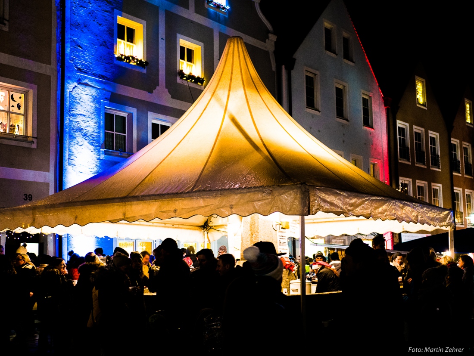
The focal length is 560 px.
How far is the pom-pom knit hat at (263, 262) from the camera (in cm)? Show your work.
Opposite edges: (243, 254), (282, 271)
Physical size: about 31.9 cm
Size in the image = sqrt((282 - 243)^2 + (271 - 254)^2) = 43 px
Distance from the camera = focal length * physical size / size in the image = 560 * 31.9 / 43 = 415.4 cm
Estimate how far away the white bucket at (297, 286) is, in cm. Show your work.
Opposite edges: (289, 286), (311, 286)
Physical size: about 35.2 cm
Size in the image = 311 - 289 = 22 px
Distance from the camera = focal length * physical size / size in the image = 560 * 35.2 / 22 = 896.0 cm
